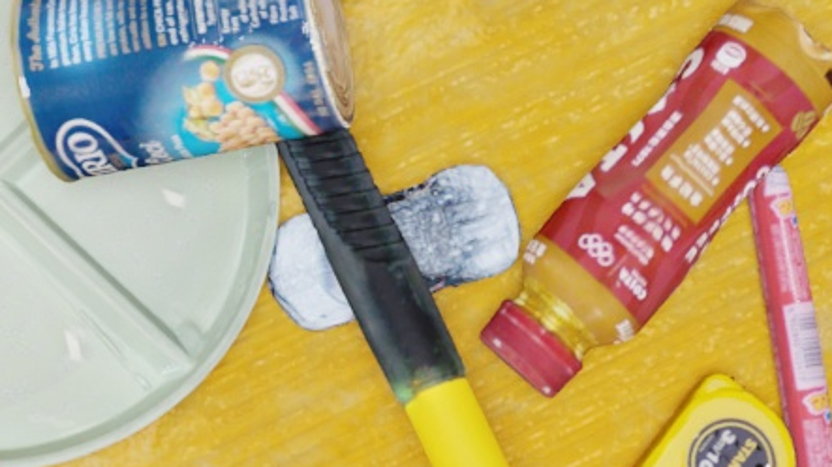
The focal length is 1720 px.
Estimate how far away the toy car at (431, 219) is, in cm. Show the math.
Edge pixels: (268, 287), (515, 209)
Real span ~ 10.5 cm
Apparent span = sqrt((515 - 268)**2 + (287 - 209)**2) = 259 px
Depth = focal length * real span / apparent span = 1720 * 10.5 / 259 = 69.7 cm
